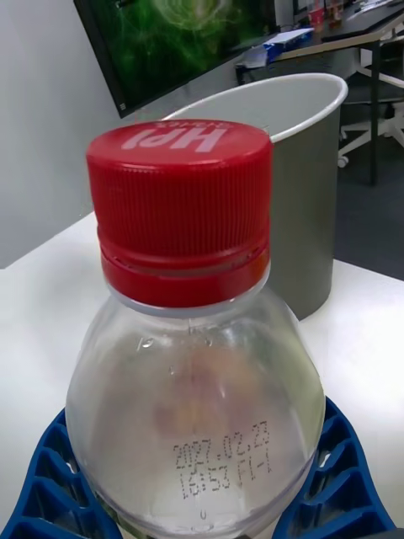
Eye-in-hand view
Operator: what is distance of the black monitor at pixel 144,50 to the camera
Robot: ~134.4 centimetres
